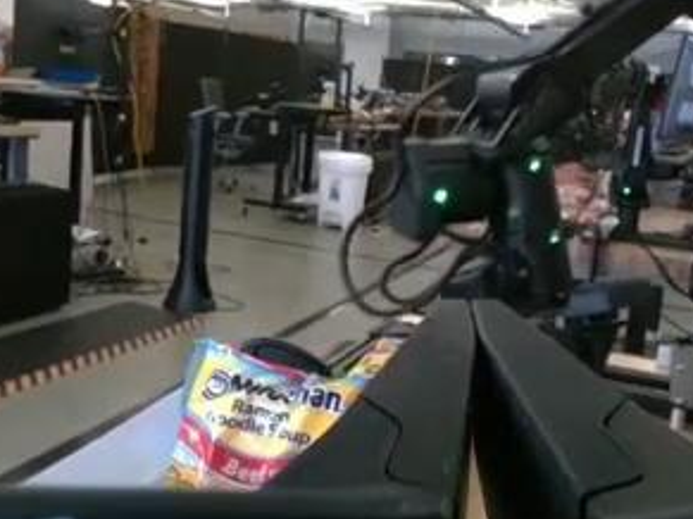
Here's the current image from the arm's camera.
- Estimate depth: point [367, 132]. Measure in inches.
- That's 227.2 in.
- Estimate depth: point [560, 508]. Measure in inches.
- That's 2.6 in.
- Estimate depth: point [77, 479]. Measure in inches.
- That's 16.9 in.
